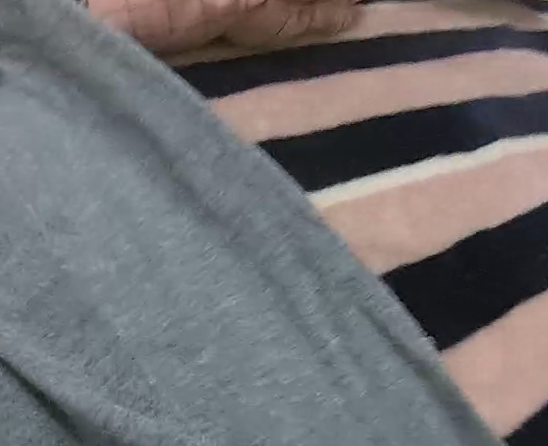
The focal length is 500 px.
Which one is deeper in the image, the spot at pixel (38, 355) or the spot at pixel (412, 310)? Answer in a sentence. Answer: It would be the spot at pixel (412, 310).
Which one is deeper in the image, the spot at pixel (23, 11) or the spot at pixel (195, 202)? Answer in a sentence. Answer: It would be the spot at pixel (23, 11).
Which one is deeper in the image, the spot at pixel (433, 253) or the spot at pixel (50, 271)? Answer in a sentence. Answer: It would be the spot at pixel (433, 253).
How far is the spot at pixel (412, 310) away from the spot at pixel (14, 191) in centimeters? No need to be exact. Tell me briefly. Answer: Roughly 14 cm.
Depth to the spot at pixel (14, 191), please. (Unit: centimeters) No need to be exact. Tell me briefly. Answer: 15 cm or so.
